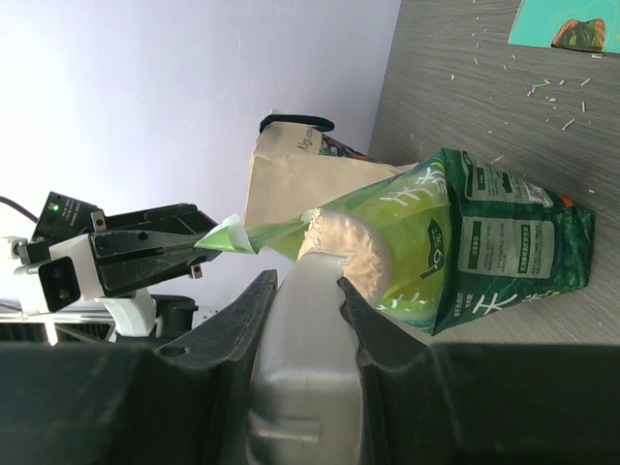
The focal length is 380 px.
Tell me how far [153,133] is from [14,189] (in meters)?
0.34

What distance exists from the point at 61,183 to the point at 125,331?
0.44 meters

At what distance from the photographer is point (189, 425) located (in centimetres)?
5.2

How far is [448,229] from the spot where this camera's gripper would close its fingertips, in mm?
162

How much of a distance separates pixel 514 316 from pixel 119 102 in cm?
81.1

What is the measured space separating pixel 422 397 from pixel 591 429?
1.6 cm

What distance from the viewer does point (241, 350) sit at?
73 mm

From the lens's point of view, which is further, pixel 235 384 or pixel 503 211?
pixel 503 211

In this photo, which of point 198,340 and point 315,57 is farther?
point 315,57

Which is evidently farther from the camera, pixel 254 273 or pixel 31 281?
pixel 254 273

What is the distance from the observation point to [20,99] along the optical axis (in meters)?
0.76

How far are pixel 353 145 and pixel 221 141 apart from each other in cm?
30.4

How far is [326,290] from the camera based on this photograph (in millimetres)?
124

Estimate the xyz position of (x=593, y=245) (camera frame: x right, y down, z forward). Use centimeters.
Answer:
(22.0, 1.0, 29.3)

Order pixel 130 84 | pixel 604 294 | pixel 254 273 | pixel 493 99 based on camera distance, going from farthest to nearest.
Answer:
pixel 254 273 > pixel 130 84 > pixel 493 99 > pixel 604 294

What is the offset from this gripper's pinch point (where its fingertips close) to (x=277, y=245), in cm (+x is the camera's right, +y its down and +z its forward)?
(-2.3, -0.8, 13.8)

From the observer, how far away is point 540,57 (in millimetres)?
359

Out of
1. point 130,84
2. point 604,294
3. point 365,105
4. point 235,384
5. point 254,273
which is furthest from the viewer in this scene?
point 254,273

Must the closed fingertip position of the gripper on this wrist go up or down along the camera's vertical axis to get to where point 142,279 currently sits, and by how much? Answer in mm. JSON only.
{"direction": "down", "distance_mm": 23}

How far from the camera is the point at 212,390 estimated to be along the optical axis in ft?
0.17

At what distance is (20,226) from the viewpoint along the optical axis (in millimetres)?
870

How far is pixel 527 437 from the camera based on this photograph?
0.03 metres

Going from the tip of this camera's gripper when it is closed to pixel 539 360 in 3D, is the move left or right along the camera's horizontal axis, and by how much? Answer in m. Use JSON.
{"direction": "right", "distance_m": 0.023}

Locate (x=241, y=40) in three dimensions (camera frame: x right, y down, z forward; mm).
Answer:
(-141, -387, 760)

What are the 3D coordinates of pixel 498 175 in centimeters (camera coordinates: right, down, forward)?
(15.6, -4.7, 31.4)

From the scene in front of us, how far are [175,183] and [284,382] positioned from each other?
87.8 cm

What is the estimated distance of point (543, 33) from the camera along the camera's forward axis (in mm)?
293
